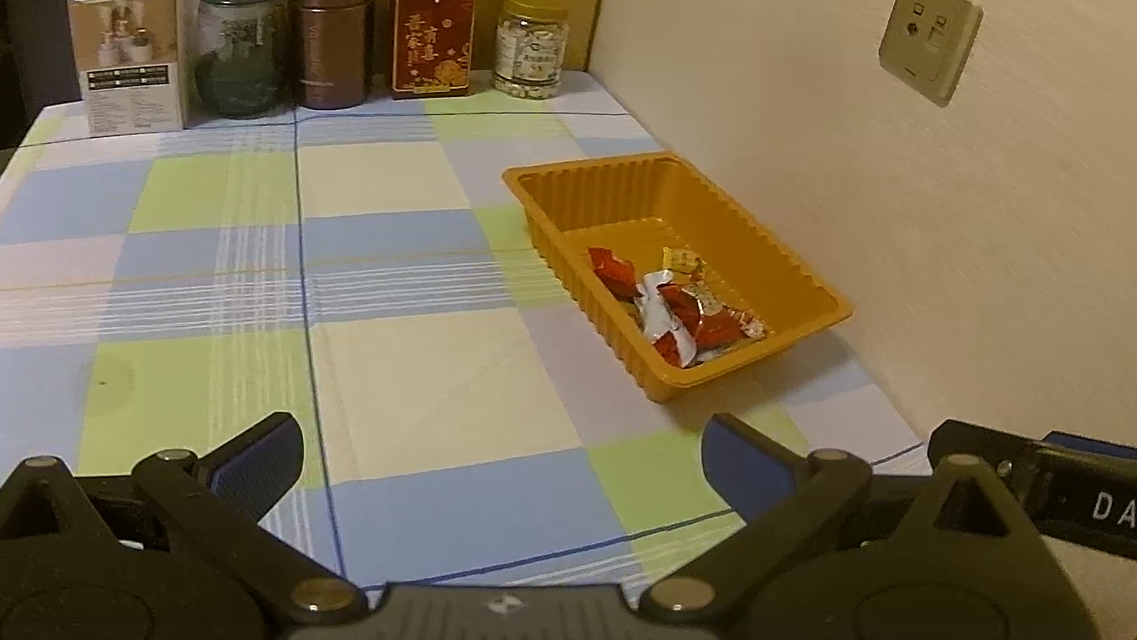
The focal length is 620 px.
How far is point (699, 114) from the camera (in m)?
0.708
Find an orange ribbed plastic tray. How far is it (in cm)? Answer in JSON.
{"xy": [640, 203], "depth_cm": 62.9}
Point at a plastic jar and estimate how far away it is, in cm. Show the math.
Location: (535, 18)
Opposite edges: (496, 41), (566, 48)
Span in the image = sqrt((566 - 496)^2 + (48 - 41)^2) = 70 px
True span ≈ 9.6 cm
Distance from the camera = focal length * true span / span in the image = 620 * 9.6 / 70 = 85.0 cm
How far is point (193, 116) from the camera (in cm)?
70.9
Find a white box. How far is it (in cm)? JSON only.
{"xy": [134, 25], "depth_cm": 57.8}
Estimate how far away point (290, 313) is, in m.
0.477
